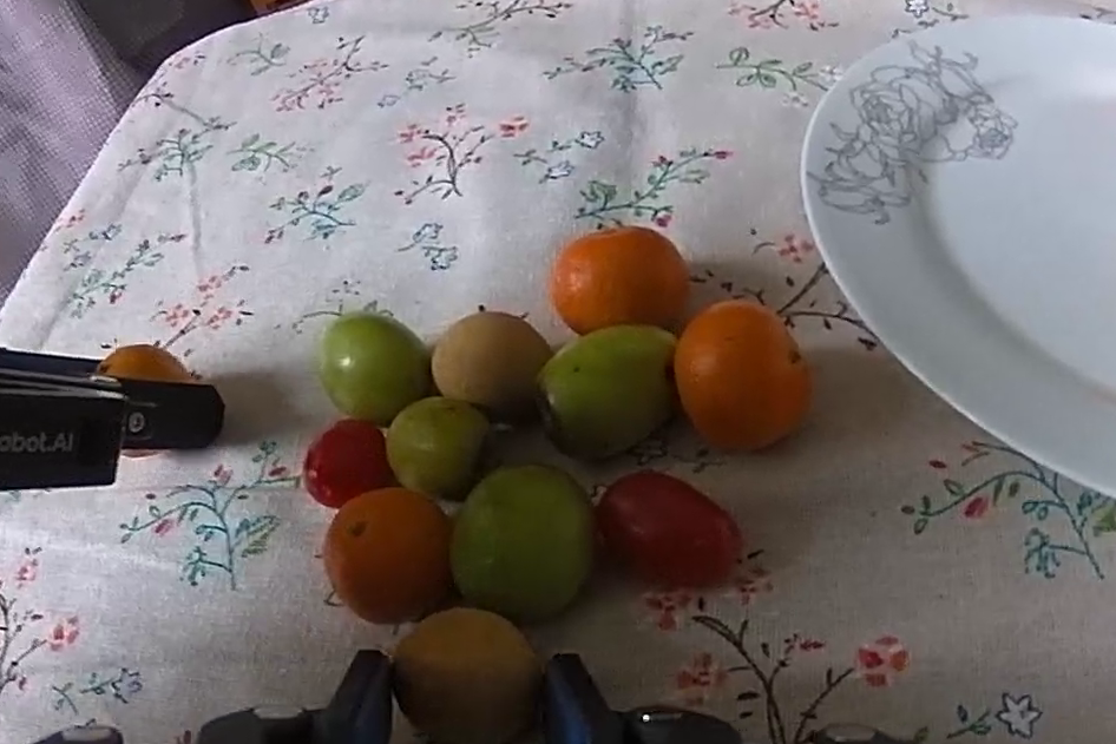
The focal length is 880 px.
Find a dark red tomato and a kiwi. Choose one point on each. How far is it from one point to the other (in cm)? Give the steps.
Dark red tomato: at (661, 528), depth: about 17.3 cm
Kiwi: at (490, 359), depth: about 20.7 cm
Gap across the image: about 5.0 cm
Depth gap = 20.7 - 17.3 = 3.4 cm
Distance = sqrt(gap across the image^2 + depth gap^2) = sqrt(5.0^2 + 3.4^2) = 6.0 cm
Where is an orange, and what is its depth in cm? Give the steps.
Position in the image: (740, 363)
Edge pixels: (701, 311), (777, 439)
Size in the image = sqrt((777 - 701)^2 + (439 - 311)^2) = 149 px
Real size: about 3.2 cm
Depth = focal length * real size / size in the image = 880 * 3.2 / 149 = 18.9 cm
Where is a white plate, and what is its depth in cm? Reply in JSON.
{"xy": [1002, 193], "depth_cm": 20.5}
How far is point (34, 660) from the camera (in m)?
0.22
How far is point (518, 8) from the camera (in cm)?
34.4
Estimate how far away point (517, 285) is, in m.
0.24
